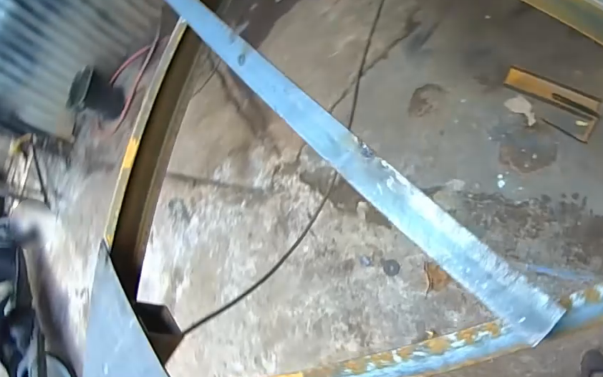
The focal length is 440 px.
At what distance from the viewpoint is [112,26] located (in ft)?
7.281

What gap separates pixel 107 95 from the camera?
2314 mm

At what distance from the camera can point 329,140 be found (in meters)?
0.411

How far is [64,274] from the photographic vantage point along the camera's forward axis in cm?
246.1

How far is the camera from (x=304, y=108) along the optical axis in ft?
1.439

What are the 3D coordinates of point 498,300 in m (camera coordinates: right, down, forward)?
(0.142, 0.085, 0.295)

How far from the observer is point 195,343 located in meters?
1.760

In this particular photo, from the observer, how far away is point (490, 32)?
4.538ft

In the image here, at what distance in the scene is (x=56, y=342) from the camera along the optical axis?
7.172ft

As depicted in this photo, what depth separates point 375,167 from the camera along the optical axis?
0.378 meters

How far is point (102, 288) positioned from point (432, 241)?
57.7 cm

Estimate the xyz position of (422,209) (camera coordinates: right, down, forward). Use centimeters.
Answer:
(9.7, 1.7, 34.5)

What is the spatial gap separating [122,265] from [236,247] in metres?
1.087

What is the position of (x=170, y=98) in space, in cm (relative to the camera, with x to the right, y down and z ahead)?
(-25.0, -16.1, 78.3)
